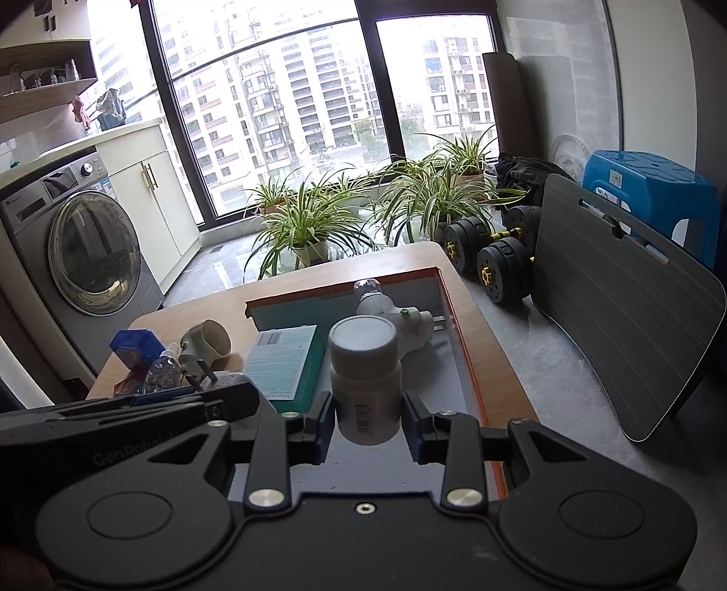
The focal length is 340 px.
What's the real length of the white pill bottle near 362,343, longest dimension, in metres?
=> 0.052
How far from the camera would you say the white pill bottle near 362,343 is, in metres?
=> 0.119
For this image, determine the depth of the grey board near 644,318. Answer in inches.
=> 18.1
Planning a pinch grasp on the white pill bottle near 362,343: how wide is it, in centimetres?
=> 2.6
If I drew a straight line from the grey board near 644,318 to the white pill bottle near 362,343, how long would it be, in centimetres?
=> 61.2
